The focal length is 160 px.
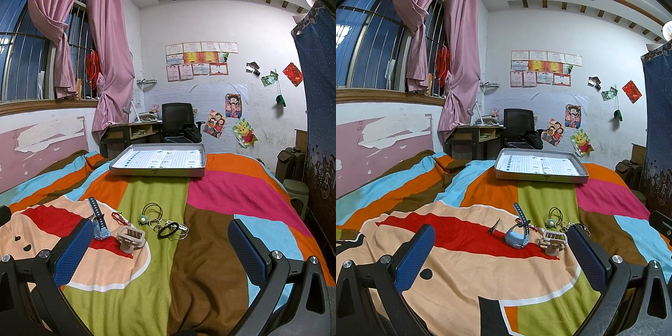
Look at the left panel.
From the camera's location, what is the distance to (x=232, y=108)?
2.08 meters

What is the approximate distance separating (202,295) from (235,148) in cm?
229.7

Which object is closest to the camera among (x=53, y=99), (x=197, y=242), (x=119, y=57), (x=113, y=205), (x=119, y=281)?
(x=119, y=281)

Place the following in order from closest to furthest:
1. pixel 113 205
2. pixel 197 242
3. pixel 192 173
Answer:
pixel 197 242, pixel 113 205, pixel 192 173

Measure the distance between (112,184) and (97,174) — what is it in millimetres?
199

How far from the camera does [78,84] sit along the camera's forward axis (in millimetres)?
1137

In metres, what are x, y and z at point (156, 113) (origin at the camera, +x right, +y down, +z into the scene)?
(-0.161, -0.838, 2.329)

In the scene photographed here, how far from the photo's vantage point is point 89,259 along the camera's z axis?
0.853 ft

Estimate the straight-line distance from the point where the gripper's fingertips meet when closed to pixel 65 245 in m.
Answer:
0.08

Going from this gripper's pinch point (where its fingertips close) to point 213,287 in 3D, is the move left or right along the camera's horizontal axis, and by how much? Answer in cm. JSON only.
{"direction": "right", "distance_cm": 8.5}

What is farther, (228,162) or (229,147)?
(229,147)

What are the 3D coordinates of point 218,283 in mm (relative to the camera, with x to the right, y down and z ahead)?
(89, 192, 205)

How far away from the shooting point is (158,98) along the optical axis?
2370 mm

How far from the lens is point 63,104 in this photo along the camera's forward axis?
1033mm

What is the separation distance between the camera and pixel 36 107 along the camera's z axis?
31.31 inches

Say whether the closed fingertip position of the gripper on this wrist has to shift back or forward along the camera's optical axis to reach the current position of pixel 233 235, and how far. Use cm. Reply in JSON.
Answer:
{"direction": "back", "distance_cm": 3.2}

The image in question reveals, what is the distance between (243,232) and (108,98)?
1.85 meters

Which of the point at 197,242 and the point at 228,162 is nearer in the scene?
the point at 197,242

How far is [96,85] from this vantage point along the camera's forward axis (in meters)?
1.41

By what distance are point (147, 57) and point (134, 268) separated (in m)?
2.85

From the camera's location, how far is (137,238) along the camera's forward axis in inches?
13.01

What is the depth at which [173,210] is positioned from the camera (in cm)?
44.4

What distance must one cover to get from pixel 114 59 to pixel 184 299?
6.777 feet

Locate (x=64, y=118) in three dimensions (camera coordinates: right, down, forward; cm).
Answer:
(-85.2, -42.5, 107.4)

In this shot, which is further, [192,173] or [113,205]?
[192,173]

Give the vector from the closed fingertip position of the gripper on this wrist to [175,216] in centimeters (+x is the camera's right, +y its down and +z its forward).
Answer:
(2.6, 9.3, 29.8)

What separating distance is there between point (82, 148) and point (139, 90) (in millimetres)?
1495
